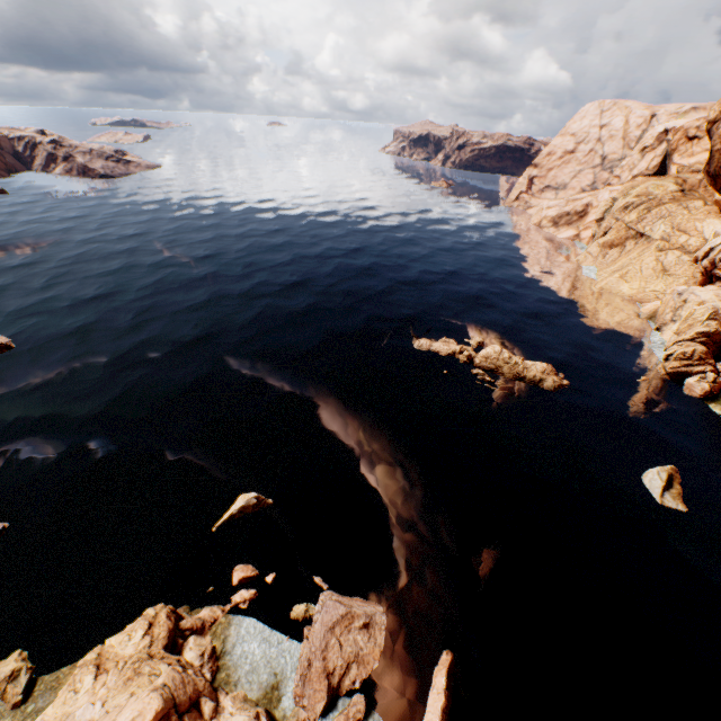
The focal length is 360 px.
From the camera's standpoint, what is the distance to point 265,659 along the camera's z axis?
63.5 ft

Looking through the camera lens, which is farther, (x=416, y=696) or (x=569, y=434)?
(x=569, y=434)

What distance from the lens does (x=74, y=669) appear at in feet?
61.7

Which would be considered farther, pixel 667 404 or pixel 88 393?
pixel 667 404

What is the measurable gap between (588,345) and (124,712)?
5405cm

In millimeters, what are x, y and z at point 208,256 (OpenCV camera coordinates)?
(-27557, -18952, 65562)

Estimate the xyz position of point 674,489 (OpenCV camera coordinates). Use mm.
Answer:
(25933, 10662, 29797)

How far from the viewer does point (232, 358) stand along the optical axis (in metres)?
41.2

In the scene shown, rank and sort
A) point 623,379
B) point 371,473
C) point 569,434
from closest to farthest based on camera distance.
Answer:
point 371,473
point 569,434
point 623,379

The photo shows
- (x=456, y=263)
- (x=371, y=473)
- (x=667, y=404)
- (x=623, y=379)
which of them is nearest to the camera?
(x=371, y=473)

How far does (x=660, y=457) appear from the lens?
32.7 m

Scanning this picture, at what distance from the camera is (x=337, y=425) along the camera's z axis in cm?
3381

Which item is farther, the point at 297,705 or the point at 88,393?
the point at 88,393

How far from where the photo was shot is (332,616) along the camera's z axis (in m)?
19.6

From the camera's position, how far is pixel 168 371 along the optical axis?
128ft

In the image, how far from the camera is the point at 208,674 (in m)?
18.1

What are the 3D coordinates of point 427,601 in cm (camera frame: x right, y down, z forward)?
(415, 1491, 2234)

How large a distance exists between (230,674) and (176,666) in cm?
288

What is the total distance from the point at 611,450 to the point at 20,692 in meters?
43.3

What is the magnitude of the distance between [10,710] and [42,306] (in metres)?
46.8

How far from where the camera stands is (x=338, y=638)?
63.2 feet

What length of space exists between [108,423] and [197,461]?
1009 centimetres

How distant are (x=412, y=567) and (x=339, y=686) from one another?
7.68 meters
